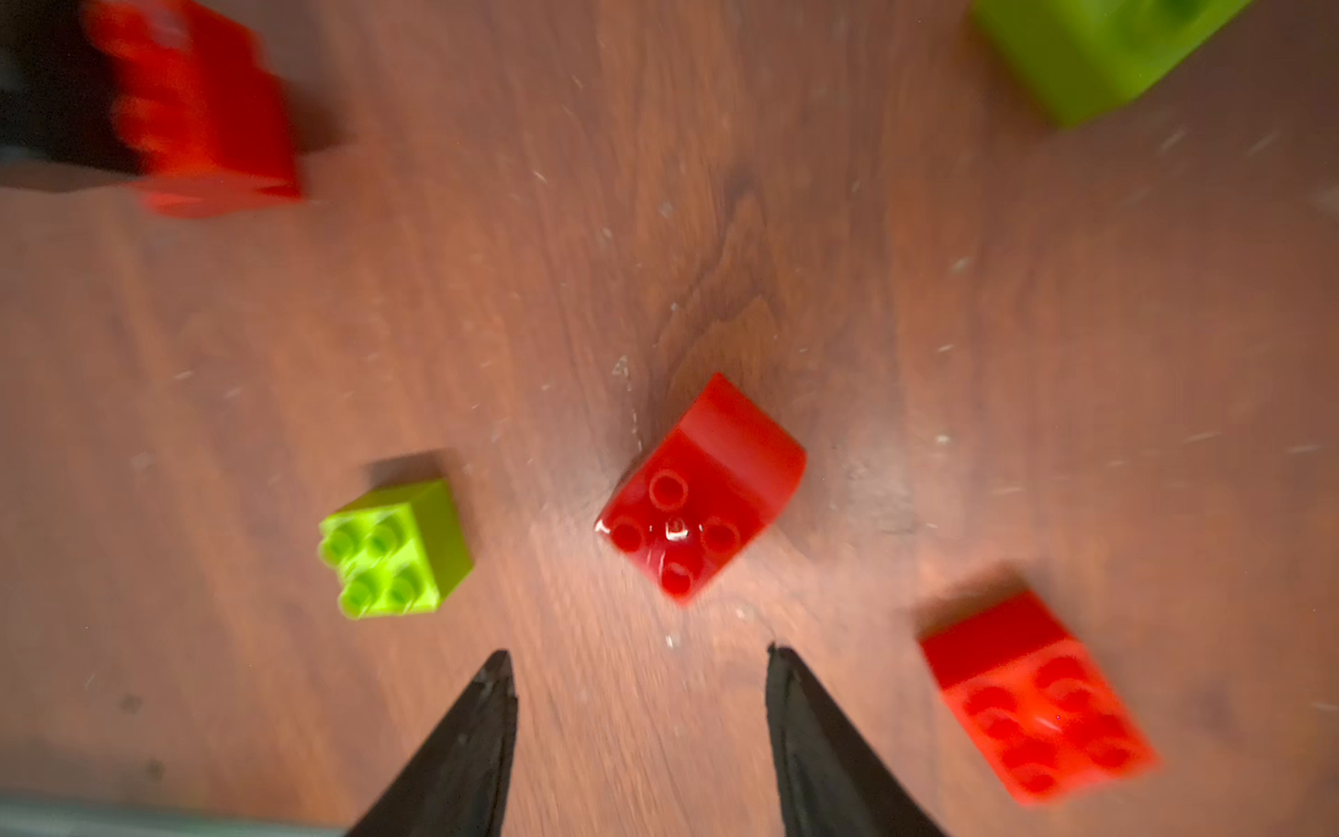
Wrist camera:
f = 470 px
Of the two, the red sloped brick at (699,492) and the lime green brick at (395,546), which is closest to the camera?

red sloped brick

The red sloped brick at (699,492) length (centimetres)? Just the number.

4.8

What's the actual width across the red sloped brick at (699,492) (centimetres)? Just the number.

3.1

